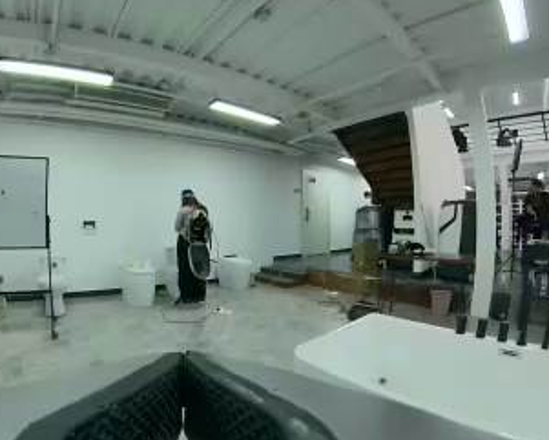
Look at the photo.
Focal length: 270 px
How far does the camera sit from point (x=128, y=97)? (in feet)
The photo places point (x=128, y=97) at a depth of 9.9 ft.
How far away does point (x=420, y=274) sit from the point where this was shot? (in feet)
The estimated depth of point (x=420, y=274) from the camera is 13.4 ft.
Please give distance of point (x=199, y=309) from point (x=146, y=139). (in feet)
A straight line from point (x=199, y=309) to point (x=146, y=139) would be 8.9 ft long.
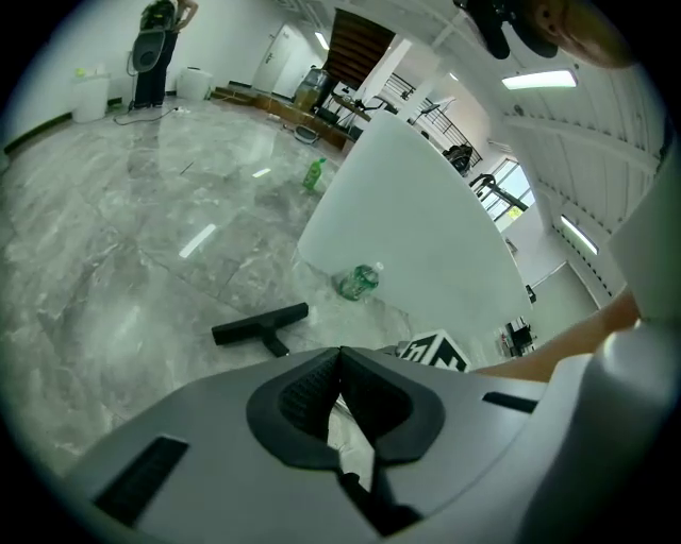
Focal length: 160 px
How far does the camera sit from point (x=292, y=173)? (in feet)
The photo places point (x=292, y=173) at a depth of 3.5 ft.
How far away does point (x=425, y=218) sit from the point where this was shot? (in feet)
The estimated depth of point (x=425, y=218) from the camera is 1.5 ft.
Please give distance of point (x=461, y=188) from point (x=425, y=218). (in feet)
A straight line from point (x=461, y=188) to point (x=425, y=218) would be 0.5 ft long.
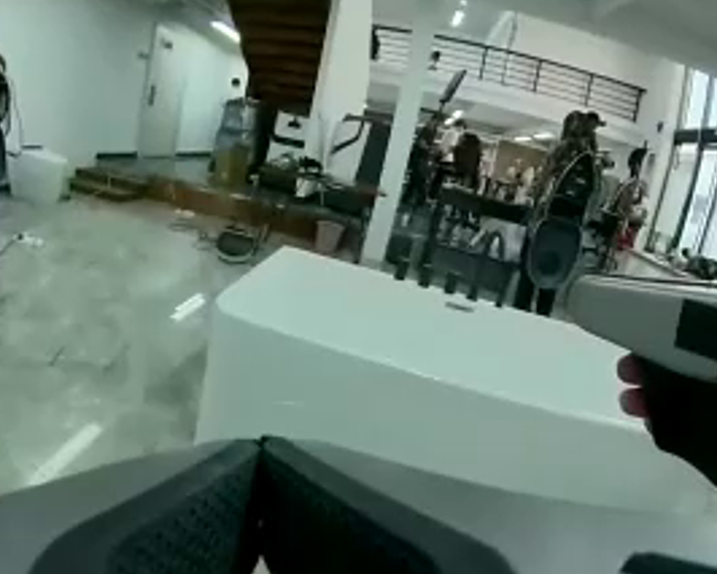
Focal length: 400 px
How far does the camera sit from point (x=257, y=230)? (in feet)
The photo places point (x=257, y=230) at a depth of 13.1 ft.
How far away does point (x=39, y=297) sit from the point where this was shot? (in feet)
The estimated depth of point (x=39, y=297) from the camera is 5.7 ft.
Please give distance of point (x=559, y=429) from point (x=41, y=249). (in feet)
A straight line from point (x=559, y=429) to point (x=41, y=249) would be 9.8 ft long.
